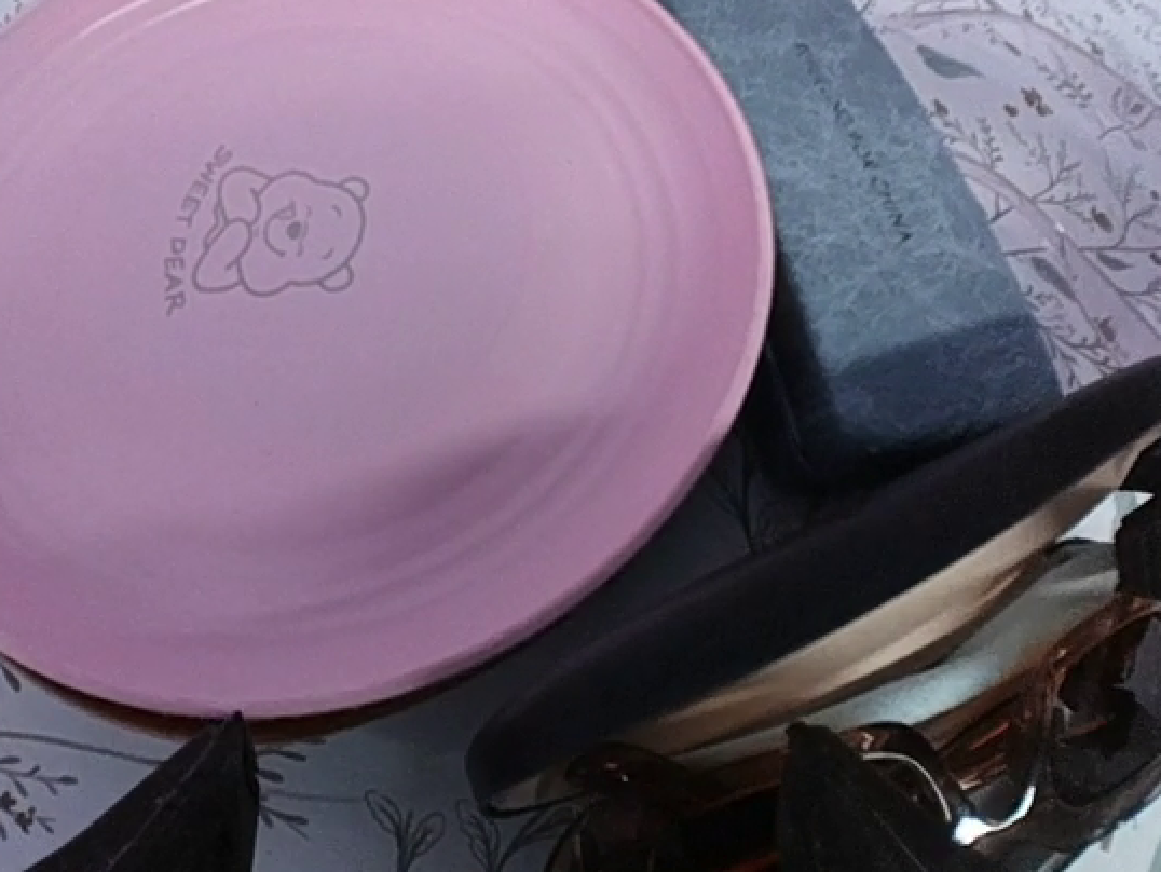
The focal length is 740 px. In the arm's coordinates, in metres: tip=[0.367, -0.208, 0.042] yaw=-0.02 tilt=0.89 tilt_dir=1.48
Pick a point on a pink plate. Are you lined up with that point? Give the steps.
Pink plate: at (311, 303)
Going straight down, the gripper lands at: (516, 771)
Gap right in the image ≈ -0.040 m
Gap up in the image ≈ 0.086 m
Image right, in the arm's axes = (cos(yaw), sin(yaw)) = (cos(-0.02), sin(-0.02)) = (1.000, -0.020)
Image up, in the arm's axes = (-sin(yaw), cos(yaw)) = (0.020, 1.000)
Move = gap right · image right + gap up · image up = -0.040 · (1.000, -0.020) + 0.086 · (0.020, 1.000) = (-0.038, 0.087) m
Target = tip + move = (0.367, -0.208) + (-0.038, 0.087) = (0.329, -0.121) m
Distance to move = √((-0.038)² + 0.087²) = 0.095 m
Lined up (within 0.02 m)? 0.095 ≥ 0.02, so no
